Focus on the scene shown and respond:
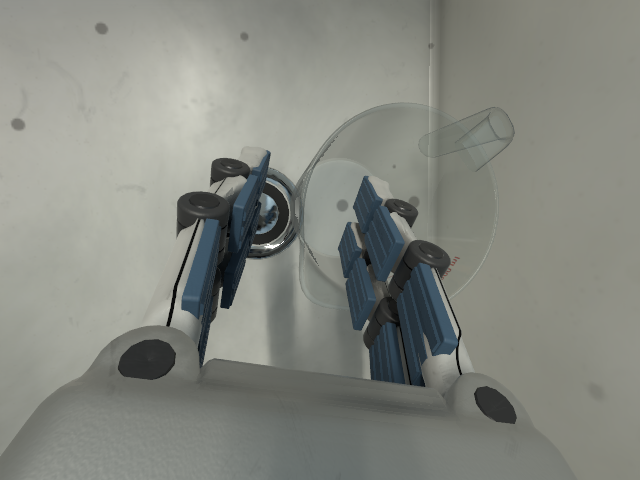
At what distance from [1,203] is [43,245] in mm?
45

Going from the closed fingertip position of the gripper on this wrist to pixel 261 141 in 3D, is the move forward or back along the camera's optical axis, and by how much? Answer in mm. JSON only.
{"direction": "forward", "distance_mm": 141}

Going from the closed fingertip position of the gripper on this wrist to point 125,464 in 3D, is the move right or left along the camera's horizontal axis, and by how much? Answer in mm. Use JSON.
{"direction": "left", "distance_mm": 16}

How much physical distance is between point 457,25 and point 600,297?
0.255 metres

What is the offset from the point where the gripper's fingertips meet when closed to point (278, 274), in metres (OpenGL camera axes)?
(-0.036, -0.043, -0.159)

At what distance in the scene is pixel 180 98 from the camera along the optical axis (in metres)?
0.271

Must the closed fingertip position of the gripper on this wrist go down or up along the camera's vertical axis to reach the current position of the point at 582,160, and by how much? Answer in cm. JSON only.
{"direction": "up", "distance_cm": 4.0}

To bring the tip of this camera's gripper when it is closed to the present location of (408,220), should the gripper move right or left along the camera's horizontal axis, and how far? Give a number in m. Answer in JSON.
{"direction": "right", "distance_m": 0.043}

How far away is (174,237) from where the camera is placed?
0.933 feet

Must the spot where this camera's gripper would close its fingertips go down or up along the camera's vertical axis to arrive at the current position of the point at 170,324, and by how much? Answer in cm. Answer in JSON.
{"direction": "down", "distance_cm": 2.5}

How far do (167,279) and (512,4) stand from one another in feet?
0.981

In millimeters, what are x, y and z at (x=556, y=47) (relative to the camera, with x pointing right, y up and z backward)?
(153, 124, -198)

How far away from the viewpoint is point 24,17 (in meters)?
0.243

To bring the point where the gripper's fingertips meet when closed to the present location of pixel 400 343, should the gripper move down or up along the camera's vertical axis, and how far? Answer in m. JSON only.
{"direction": "down", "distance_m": 0.044}

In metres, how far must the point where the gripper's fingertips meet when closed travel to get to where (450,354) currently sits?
0.091

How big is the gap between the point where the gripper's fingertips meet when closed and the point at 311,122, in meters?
0.181

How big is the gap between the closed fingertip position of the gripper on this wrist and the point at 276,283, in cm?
17.3

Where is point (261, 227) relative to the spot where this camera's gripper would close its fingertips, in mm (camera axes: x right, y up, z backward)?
(-50, 4, -147)

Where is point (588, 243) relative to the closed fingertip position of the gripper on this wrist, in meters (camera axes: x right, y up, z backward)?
(0.170, -0.011, -0.038)

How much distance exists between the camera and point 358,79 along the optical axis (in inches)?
11.81
